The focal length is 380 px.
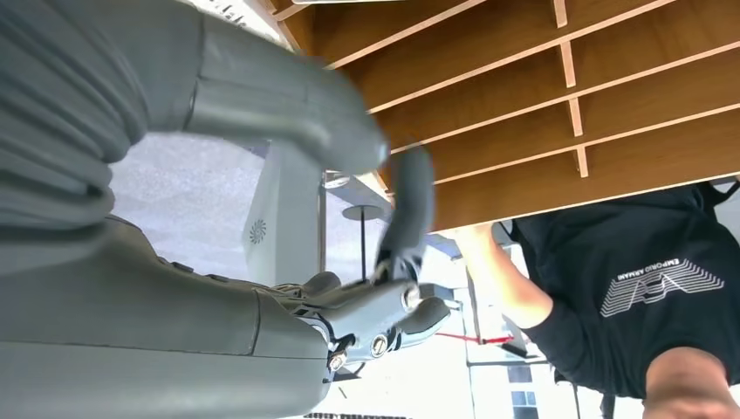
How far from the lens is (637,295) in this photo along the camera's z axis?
719 mm

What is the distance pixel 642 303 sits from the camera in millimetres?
713

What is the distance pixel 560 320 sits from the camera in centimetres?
73.2

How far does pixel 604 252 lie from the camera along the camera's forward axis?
29.97 inches

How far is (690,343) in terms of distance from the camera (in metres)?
0.660

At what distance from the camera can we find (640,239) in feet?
2.422
